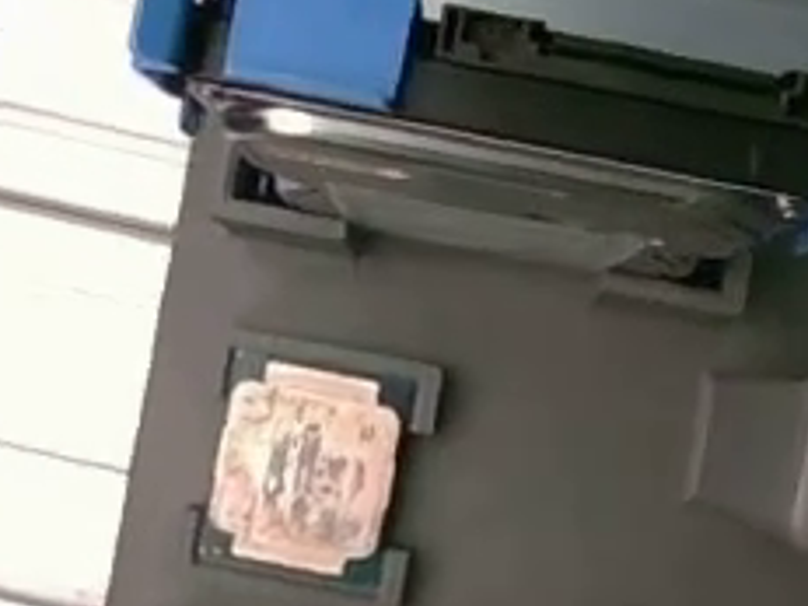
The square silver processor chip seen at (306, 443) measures 4 centimetres across.
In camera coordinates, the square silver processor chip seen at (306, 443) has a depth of 34 centimetres.
